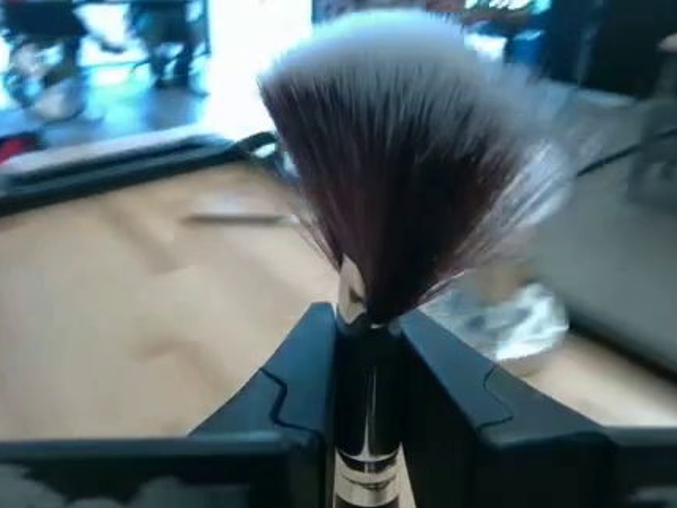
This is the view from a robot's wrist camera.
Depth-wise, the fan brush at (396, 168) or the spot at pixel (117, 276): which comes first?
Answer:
The fan brush at (396, 168).
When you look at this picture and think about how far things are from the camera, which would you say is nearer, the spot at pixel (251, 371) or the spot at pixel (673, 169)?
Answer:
The spot at pixel (251, 371).
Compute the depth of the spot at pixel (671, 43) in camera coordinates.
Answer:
Approx. 7.7 feet.
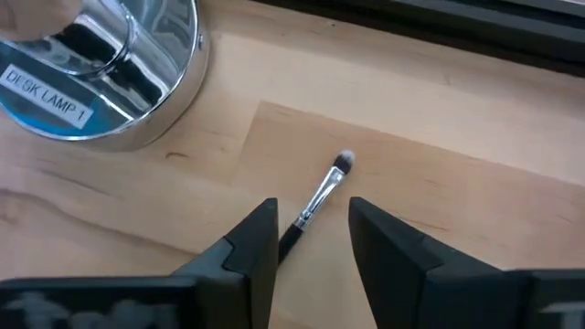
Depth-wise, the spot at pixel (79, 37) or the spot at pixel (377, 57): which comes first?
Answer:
The spot at pixel (79, 37).
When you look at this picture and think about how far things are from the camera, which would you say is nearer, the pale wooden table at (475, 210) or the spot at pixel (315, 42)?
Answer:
The pale wooden table at (475, 210).
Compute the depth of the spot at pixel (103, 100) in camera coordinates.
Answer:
Approx. 0.4 feet.
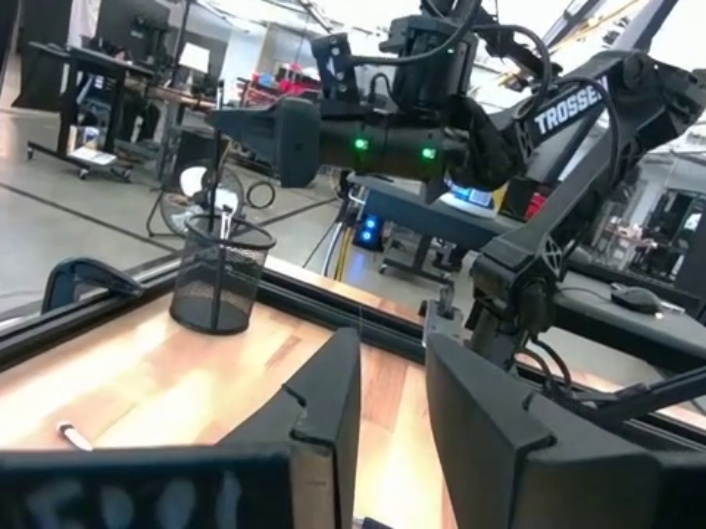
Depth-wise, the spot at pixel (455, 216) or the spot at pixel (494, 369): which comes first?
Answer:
The spot at pixel (494, 369).
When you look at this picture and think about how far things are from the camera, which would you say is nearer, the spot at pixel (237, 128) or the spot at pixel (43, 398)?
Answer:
The spot at pixel (43, 398).
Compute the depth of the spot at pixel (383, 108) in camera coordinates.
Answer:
Approx. 1.3 feet.
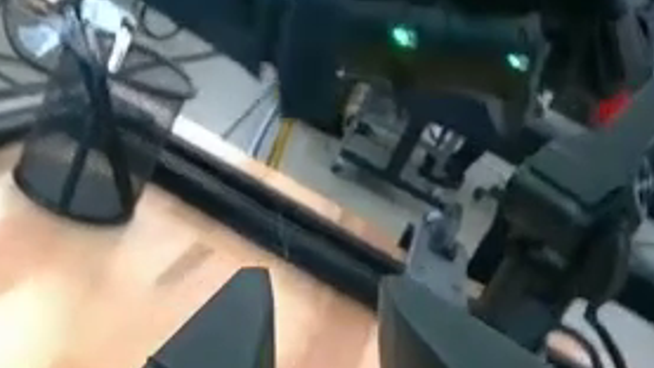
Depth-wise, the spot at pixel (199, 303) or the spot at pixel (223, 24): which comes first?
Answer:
The spot at pixel (223, 24).
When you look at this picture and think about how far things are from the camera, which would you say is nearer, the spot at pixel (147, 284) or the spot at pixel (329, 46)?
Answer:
The spot at pixel (329, 46).
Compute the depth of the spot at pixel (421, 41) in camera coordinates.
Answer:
Approx. 1.2 feet.
